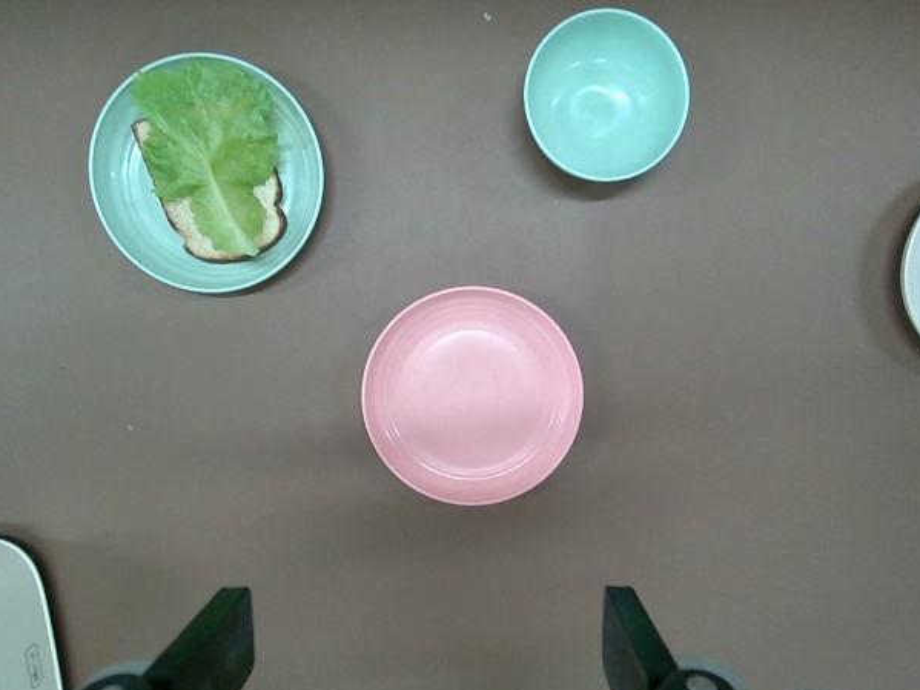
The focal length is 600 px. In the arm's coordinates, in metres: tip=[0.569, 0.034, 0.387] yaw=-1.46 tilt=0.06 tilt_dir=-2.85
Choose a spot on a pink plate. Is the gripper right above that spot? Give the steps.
Pink plate: pixel (470, 398)
Where the gripper would land: (452, 382)
Offset right in the picture ≈ 0.017 m
Offset up in the picture ≈ -0.016 m
Picture right, in the arm's axes = (cos(yaw), sin(yaw)) = (cos(-1.46), sin(-1.46)) = (0.111, -0.994)
Picture up, in the arm's axes = (-sin(yaw), cos(yaw)) = (0.994, 0.111)
Move = offset right × picture right + offset up × picture up = 0.017 × (0.111, -0.994) + (-0.016) × (0.994, 0.111) = (-0.014, -0.019) m
Target = tip + move = (0.569, 0.034) + (-0.014, -0.019) = (0.555, 0.015) m
Distance to move = √((-0.014)² + (-0.019)²) = 0.024 m
Lined up (within 0.02 m)? 0.024 ≥ 0.02, so no
